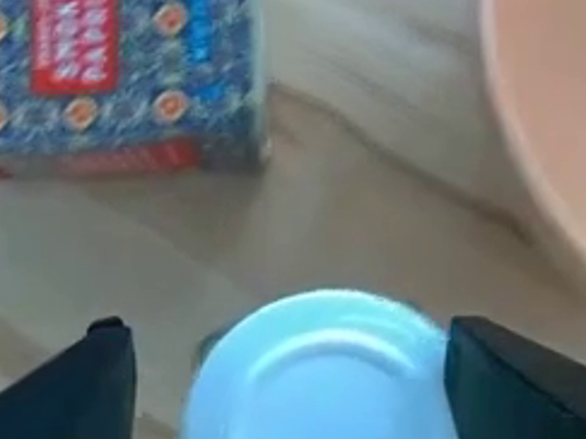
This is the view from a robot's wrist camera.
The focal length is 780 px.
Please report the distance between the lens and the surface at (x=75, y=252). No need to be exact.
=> Around 22 centimetres.
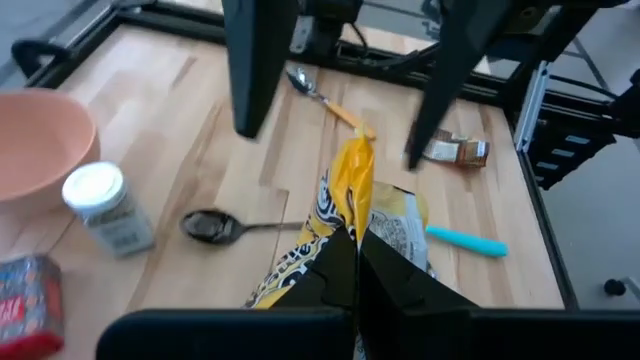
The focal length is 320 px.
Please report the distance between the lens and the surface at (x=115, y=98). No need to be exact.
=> Around 47 centimetres.
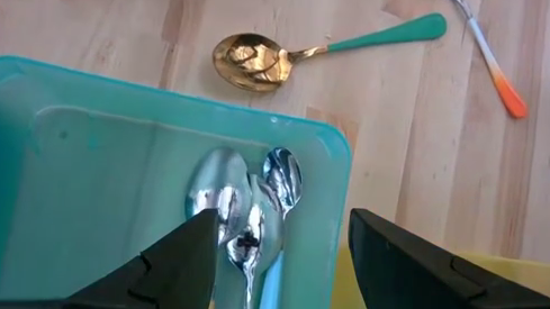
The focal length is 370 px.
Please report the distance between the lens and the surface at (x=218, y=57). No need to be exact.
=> Around 22 centimetres.
